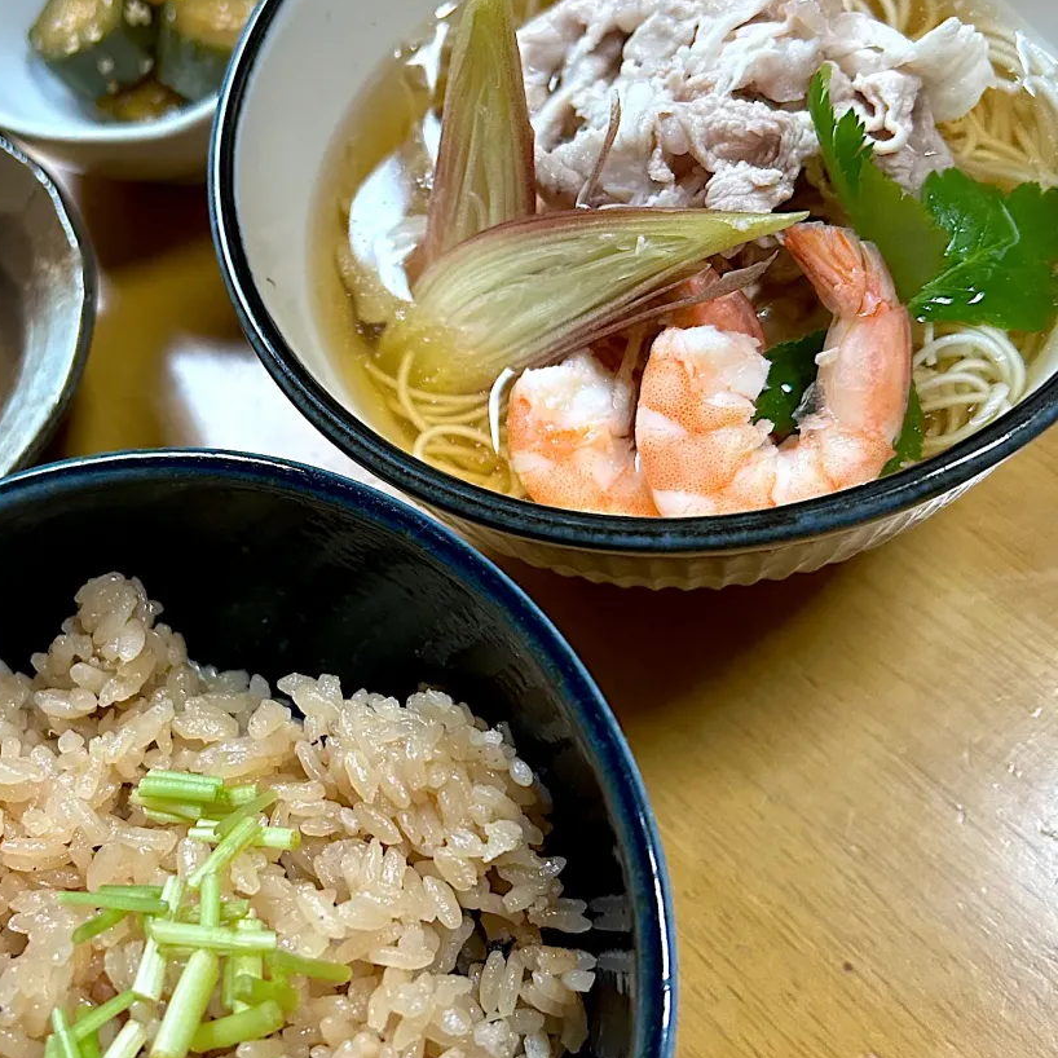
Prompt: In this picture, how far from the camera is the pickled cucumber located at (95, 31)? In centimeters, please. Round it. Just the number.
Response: 38

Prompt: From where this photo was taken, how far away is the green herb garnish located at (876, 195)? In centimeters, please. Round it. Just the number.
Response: 31

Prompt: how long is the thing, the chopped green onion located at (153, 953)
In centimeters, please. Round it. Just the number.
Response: 2

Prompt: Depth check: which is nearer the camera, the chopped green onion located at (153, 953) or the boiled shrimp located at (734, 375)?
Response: chopped green onion

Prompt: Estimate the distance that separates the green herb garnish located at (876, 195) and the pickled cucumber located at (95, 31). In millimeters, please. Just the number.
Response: 164

